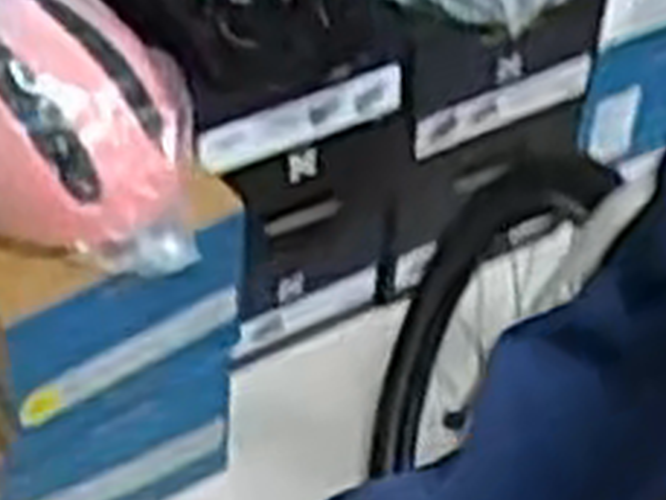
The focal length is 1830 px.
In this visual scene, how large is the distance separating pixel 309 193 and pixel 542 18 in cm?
26.6

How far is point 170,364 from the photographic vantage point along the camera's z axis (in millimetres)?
1601

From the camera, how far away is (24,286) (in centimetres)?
144.2

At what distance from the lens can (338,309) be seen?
1842mm

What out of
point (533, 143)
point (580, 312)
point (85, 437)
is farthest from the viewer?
point (533, 143)

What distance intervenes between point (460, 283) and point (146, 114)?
36.7cm

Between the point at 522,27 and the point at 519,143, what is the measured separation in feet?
0.553

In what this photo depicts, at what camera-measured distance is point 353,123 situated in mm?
1639

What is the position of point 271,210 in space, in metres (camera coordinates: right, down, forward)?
(-0.055, -0.035, 1.647)

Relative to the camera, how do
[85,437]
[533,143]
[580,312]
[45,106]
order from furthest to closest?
[533,143] > [85,437] > [45,106] > [580,312]

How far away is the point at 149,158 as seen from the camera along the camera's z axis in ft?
4.771

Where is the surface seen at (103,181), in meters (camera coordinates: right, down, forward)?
(-0.180, -0.054, 1.446)

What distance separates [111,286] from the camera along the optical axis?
4.845 feet

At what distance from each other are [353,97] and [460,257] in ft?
0.581

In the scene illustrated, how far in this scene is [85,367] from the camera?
1540mm

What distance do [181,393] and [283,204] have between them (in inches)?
7.51

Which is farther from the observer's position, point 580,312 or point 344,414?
point 344,414

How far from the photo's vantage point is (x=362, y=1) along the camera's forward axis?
1596 mm

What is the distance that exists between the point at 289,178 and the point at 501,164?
0.263 m

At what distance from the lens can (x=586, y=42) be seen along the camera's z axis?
172.9 cm

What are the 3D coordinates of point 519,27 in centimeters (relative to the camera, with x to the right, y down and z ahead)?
(17.0, -20.2, 165.6)

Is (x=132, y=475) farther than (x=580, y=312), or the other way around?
(x=132, y=475)

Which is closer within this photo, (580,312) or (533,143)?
(580,312)
